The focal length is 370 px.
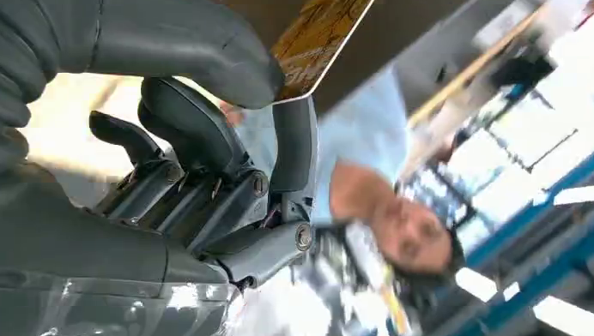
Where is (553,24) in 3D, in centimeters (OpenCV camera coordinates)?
(182.3, -102.6, 266.6)

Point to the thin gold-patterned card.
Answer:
[332,17]

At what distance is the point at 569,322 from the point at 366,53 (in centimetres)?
325.6

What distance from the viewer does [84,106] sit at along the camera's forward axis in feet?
1.517

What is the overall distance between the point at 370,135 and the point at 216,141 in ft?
2.652

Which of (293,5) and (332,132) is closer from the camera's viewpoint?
(293,5)

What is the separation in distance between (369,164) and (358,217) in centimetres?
13.3

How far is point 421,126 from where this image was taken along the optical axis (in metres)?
3.020

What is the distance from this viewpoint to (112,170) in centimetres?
61.3

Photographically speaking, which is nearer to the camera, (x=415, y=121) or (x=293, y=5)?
(x=293, y=5)

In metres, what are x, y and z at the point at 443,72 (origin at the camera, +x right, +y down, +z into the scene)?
(1.092, -0.718, 2.795)

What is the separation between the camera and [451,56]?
276.8 cm

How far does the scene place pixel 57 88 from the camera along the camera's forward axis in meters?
0.414

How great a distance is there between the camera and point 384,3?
32.9cm

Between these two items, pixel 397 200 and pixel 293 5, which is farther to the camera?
pixel 397 200

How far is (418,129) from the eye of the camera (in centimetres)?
302.6

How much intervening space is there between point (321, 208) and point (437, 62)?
2.253 meters

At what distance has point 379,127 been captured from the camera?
92.3 cm
